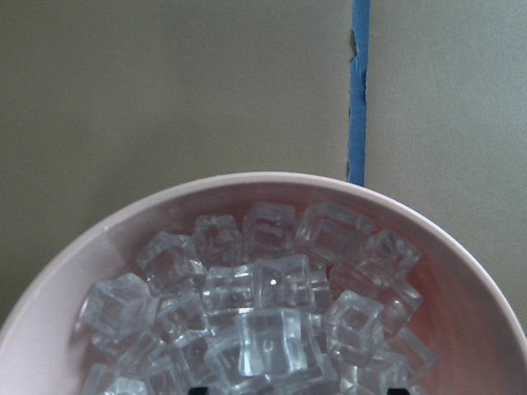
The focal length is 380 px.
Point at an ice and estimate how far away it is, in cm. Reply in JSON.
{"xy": [269, 224], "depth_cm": 17.8}
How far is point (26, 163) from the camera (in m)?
0.219
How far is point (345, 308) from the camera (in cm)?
17.5
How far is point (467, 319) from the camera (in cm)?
15.6
